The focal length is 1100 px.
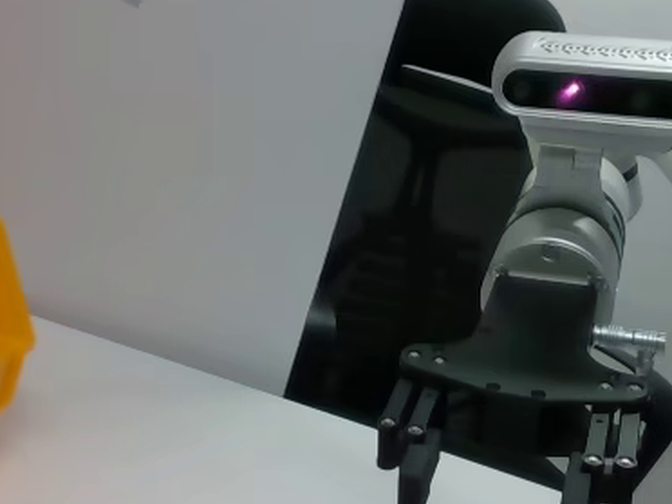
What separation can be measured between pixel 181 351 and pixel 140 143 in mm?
164

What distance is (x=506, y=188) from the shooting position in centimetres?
188.5

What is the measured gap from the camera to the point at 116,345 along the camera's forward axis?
826 millimetres

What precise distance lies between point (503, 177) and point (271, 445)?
48.90 inches

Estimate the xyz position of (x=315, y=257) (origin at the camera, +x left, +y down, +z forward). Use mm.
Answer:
(16, 4, 850)

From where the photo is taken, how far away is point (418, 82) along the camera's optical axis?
6.148 feet

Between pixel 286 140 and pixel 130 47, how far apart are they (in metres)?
0.134

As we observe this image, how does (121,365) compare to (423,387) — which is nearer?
(423,387)

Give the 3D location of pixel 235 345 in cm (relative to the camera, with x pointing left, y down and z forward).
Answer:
(7.9, 7.4, 86.2)

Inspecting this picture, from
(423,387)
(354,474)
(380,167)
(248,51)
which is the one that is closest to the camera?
(423,387)

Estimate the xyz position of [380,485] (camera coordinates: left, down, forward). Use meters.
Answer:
(-0.028, 0.149, 0.702)

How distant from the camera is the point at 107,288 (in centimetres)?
86.0

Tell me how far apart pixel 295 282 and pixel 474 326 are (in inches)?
42.56

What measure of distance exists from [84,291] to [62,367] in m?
0.125

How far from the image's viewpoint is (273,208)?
84.6 centimetres

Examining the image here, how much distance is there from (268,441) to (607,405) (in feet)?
1.024

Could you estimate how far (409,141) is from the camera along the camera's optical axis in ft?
6.179

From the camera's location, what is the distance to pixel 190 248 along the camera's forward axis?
0.852 m

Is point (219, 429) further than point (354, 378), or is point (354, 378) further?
point (354, 378)

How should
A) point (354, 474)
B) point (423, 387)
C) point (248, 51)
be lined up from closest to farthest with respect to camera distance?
point (423, 387)
point (354, 474)
point (248, 51)

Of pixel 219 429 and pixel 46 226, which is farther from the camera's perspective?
pixel 46 226

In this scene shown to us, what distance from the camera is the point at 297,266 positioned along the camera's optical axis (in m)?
0.851

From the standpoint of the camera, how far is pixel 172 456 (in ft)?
2.130
